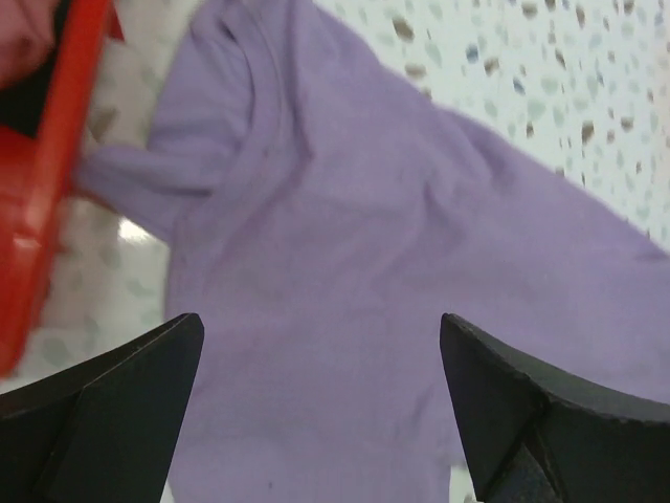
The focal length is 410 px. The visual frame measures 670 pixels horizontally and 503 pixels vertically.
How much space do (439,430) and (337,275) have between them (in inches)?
6.19

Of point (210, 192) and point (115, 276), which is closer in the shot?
point (115, 276)

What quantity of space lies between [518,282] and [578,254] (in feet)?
0.26

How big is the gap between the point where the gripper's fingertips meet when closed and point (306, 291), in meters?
0.17

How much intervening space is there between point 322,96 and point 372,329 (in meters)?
0.19

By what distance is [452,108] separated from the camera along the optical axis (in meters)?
0.36

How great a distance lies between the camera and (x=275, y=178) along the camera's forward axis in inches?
12.23

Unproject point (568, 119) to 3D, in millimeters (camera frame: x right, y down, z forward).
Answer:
(228, -135, 406)

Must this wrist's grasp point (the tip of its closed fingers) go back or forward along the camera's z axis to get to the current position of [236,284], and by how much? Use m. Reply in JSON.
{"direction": "forward", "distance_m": 0.149}

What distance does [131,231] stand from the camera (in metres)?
0.28

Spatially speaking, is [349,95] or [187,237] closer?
[187,237]

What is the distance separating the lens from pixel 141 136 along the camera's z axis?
0.28 metres

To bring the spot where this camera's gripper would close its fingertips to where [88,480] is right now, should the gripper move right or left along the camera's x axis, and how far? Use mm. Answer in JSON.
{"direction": "left", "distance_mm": 42}

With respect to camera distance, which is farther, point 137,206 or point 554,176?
point 554,176

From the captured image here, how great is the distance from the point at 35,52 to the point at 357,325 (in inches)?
10.39

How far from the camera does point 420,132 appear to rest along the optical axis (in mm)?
352

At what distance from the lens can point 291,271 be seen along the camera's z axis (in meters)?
0.31

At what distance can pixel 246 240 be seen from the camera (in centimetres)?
30.1

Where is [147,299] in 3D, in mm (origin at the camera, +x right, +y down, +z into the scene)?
(-133, 30, 278)

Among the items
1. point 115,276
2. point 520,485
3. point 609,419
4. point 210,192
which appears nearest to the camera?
point 609,419

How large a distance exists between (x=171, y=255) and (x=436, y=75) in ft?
0.88

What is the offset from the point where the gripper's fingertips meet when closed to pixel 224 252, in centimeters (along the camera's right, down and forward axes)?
(-7.7, -2.6, 14.7)

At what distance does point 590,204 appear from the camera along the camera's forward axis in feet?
1.34

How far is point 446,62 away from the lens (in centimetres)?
36.5

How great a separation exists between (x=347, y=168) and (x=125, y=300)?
18.9cm

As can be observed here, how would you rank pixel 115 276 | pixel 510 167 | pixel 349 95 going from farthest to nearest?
1. pixel 510 167
2. pixel 349 95
3. pixel 115 276

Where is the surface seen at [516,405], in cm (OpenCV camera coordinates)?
(3.7, 3.2, 8.6)
